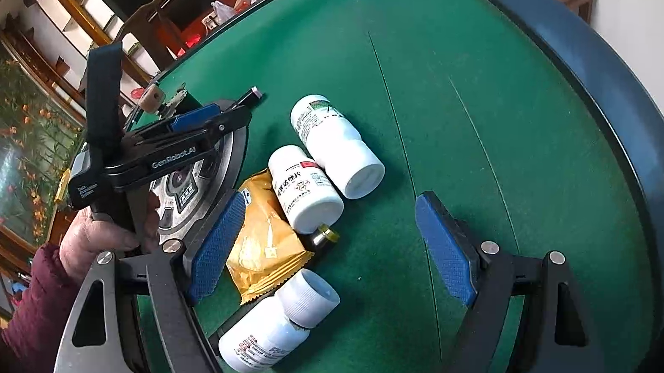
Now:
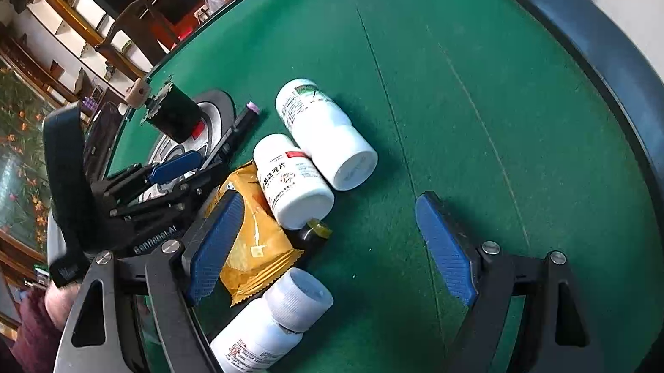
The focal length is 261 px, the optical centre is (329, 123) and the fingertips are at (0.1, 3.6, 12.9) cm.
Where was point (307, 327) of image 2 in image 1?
[315, 324]
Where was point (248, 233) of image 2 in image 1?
[263, 236]
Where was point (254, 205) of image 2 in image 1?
[269, 210]
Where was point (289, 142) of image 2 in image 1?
[302, 153]
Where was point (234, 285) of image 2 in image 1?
[245, 284]
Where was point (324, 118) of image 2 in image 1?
[337, 132]
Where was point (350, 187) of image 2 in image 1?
[359, 196]
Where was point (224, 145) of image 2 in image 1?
[237, 153]
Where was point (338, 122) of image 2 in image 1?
[350, 137]
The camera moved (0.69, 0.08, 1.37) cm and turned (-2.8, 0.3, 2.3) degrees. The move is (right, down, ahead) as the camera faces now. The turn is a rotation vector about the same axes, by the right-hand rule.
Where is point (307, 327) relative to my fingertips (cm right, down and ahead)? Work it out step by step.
Same point in image 1: (315, 324)
Lens distortion: noticeable, but triangulation still works here
Corrected for the turn = (315, 324) rotated by (2.8, -0.3, -2.3) degrees = (322, 305)
Disparity in y = 305 - 327 = -22 px
Pixels from centre = 305 - 123 = 182 px
Depth = (focal length * move down - pixels from centre * move ahead) / disparity = (261 * 0.08 - 182 * 1.37) / (-22) = (20.88 - 249.34) / (-22) = -228.46 / (-22) = 10.4 cm
Right of the camera ~ -1.1 cm
Down from the camera ~ 10.5 cm
Offset = (right, down, depth) - fingertips = (-1.1, 10.5, 10.4) - (0.1, 3.6, 12.9) = (-1.2, 6.9, -2.5) cm
If I closed now, would that point be between the fingertips? no
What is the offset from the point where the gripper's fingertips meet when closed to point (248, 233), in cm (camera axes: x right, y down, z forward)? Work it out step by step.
Same point in image 1: (263, 236)
Lens distortion: too large to triangulate
Depth by eye ~ 13.4 cm
Right of the camera ~ -4.6 cm
Down from the camera ~ 6.3 cm
Offset = (right, down, depth) - fingertips = (-4.6, 6.3, 13.4) - (0.1, 3.6, 12.9) = (-4.7, 2.7, 0.5) cm
If I closed now, would that point be between the fingertips? no
